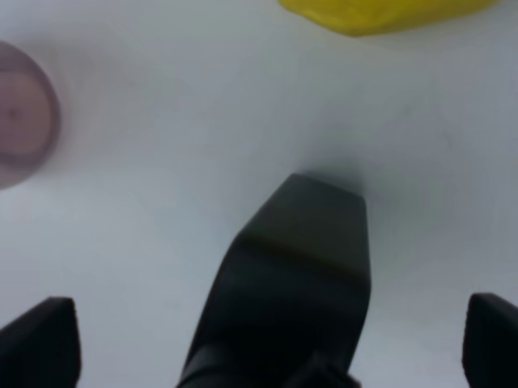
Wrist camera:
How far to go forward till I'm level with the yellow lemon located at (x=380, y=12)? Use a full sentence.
To be level with the yellow lemon located at (x=380, y=12), the gripper must still advance 5.0 centimetres.
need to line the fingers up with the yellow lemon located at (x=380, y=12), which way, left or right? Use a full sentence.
From the hand's current position, the yellow lemon located at (x=380, y=12) is to the right.
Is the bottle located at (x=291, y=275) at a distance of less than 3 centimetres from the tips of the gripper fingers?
yes
